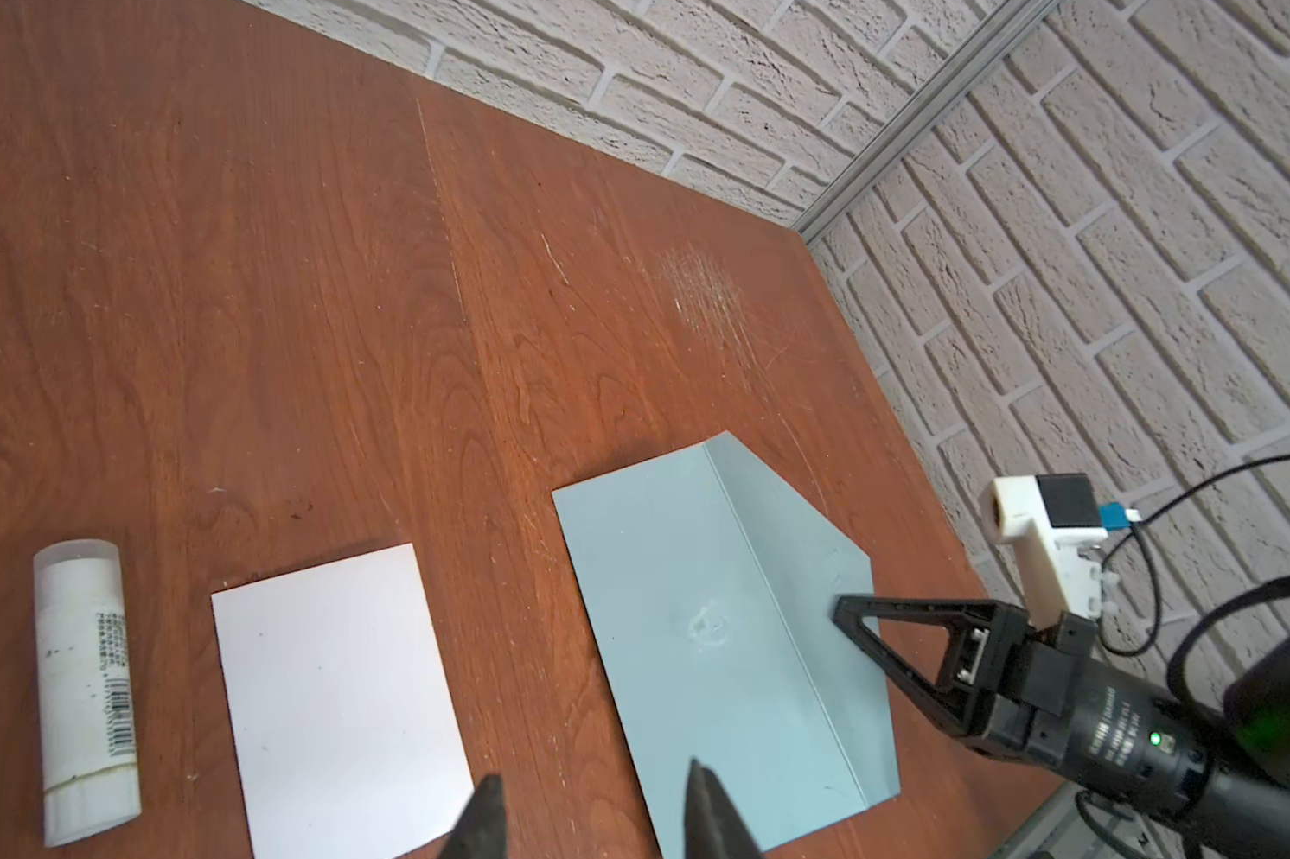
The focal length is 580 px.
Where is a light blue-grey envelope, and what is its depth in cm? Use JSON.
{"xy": [714, 570], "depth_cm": 36.4}
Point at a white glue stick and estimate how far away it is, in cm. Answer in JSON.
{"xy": [92, 779], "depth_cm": 19.7}
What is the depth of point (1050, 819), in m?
0.533
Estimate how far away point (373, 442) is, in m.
0.337
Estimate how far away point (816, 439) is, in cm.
61.8
